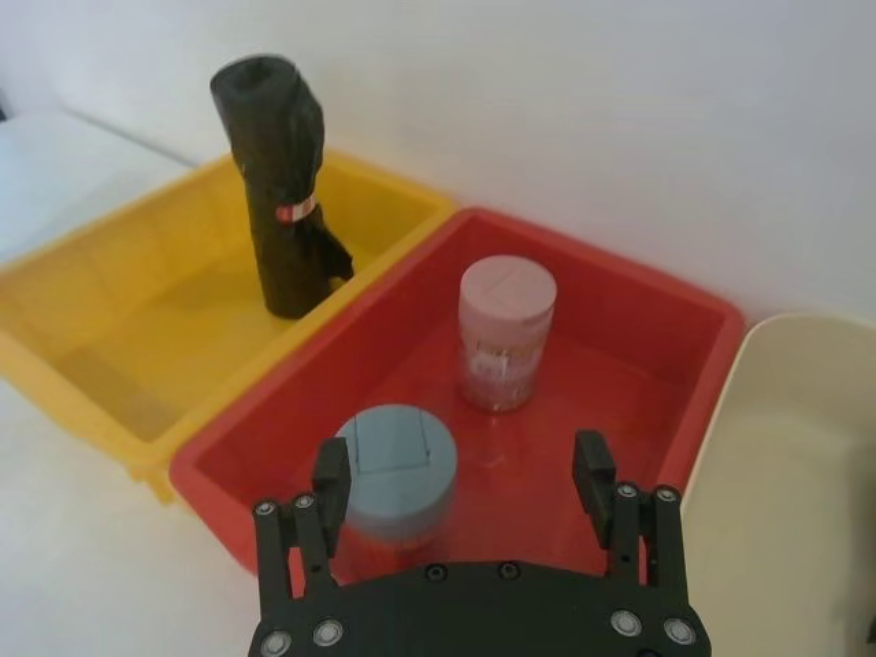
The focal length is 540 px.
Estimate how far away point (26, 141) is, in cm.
54.4
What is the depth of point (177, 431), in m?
0.226
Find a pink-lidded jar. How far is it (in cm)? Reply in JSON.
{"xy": [507, 290], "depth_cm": 27.6}
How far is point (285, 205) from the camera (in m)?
0.303
